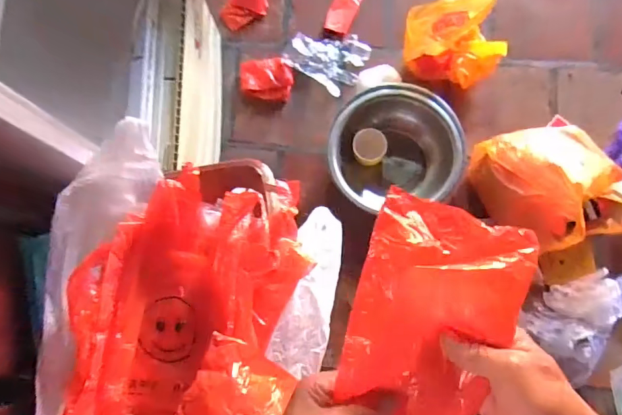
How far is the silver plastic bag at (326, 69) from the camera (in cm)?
125.5
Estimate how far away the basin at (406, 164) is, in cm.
115.6
